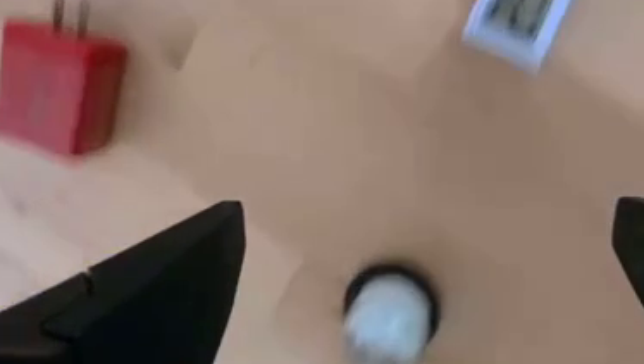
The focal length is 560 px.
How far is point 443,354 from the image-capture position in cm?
27.4

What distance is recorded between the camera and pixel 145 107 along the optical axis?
281 mm

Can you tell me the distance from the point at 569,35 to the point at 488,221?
0.089 meters

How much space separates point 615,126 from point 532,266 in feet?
0.239

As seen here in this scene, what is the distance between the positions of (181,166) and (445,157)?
129 mm

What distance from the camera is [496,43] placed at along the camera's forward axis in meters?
0.217

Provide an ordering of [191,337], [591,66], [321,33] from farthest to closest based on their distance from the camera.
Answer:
[321,33] → [591,66] → [191,337]

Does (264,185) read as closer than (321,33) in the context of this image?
No

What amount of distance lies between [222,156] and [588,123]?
16.9 cm

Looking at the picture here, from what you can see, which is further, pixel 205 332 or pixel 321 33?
pixel 321 33

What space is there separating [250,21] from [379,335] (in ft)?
0.488

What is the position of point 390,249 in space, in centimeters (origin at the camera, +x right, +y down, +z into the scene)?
(3.3, 3.1, 26.7)

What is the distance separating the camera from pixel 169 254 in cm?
8.5

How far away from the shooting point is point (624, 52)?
21.7 cm

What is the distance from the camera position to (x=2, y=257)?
0.328 metres

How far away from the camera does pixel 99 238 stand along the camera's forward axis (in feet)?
1.012

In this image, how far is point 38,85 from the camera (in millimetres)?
261

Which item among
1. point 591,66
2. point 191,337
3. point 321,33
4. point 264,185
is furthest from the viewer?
point 264,185

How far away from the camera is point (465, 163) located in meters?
0.247

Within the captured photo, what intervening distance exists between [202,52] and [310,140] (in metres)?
0.066

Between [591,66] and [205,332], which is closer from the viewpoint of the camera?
[205,332]

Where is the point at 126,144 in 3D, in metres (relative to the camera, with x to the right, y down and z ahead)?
(-0.096, -0.020, 0.290)

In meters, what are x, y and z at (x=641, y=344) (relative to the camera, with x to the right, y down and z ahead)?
(0.146, 0.074, 0.247)
